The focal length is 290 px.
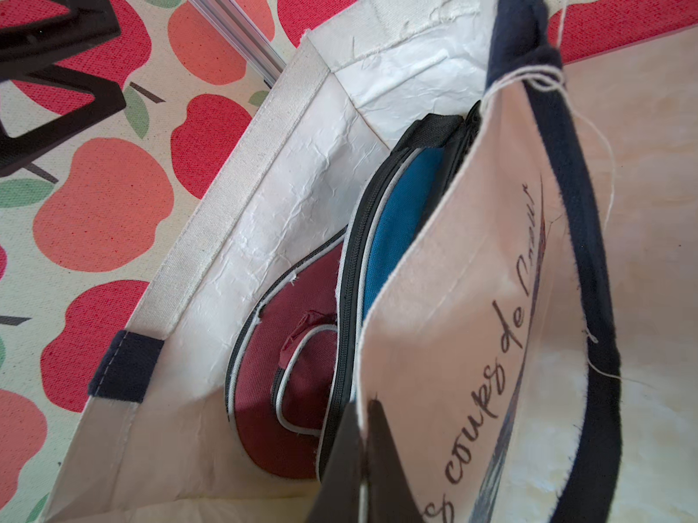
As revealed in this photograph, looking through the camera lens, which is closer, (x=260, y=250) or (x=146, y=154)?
(x=260, y=250)

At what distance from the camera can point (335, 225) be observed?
10.02 inches

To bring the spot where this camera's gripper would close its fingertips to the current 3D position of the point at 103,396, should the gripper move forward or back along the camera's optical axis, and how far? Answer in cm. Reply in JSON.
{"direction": "forward", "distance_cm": 7.9}

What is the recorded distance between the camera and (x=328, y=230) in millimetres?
253

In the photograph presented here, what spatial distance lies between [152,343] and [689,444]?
14.32 inches

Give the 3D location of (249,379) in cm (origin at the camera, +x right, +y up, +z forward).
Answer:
(-7.2, -8.0, 21.8)

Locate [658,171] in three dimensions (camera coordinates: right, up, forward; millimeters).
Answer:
(290, 79, 262)

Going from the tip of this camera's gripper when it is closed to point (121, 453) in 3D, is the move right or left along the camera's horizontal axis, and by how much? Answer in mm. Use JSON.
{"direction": "left", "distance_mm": 138}

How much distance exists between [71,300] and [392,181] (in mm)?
496

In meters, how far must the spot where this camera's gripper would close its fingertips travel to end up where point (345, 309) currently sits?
0.062

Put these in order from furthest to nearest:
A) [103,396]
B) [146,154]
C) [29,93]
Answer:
[146,154] → [29,93] → [103,396]

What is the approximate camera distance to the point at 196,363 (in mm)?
216

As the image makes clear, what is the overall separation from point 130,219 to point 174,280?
1.139 ft

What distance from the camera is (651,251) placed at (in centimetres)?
24.2

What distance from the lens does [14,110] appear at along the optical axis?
37.1 centimetres

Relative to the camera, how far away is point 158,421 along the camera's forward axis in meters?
0.198

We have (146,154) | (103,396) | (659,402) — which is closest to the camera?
(103,396)

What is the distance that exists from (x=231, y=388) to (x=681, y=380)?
32.6 centimetres

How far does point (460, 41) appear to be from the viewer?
16.4 cm

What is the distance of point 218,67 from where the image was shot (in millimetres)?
529

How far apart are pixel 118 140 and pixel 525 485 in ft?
2.047

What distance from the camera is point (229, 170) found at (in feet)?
0.670

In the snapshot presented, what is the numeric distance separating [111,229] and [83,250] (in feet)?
0.140

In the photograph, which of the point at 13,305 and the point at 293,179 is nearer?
the point at 293,179

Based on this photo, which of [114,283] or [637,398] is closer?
[637,398]

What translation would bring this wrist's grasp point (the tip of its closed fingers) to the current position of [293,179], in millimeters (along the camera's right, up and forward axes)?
(-45, 106, 125)

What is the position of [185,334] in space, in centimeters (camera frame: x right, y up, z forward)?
(-11.3, -4.7, 20.9)
